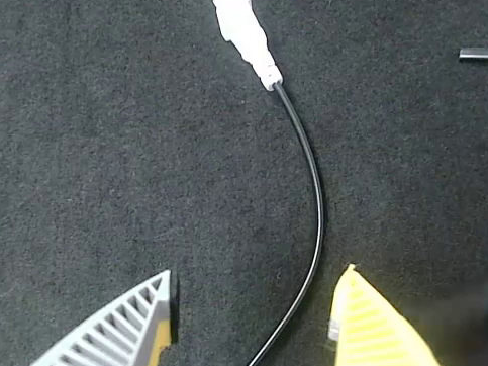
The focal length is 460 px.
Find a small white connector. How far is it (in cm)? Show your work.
Position in the image: (239, 24)
Edge pixels: (226, 40), (260, 26)
Size in the image = √((260 - 226)² + (40 - 26)²) = 37 px
Physical size ≈ 1.5 cm
Depth = focal length · physical size / size in the image = 460 · 1.5 / 37 = 18.6 cm
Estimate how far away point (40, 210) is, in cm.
19.0
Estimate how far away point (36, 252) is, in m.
0.18
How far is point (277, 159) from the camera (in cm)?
18.2
